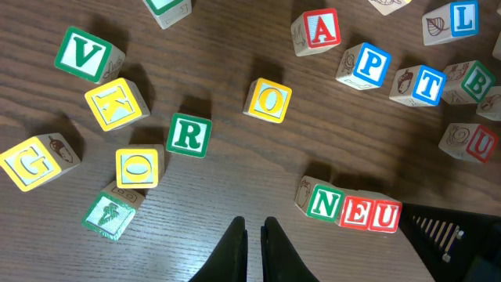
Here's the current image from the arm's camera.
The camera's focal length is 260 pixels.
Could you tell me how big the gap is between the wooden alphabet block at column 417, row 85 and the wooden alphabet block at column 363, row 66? ~3cm
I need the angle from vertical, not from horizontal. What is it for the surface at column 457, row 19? ~89 deg
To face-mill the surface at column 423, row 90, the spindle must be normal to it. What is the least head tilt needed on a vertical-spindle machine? ~0 deg
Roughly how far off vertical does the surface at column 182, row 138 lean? ~90 deg
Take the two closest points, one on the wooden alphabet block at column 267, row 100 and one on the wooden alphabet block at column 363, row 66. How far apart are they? ~5cm
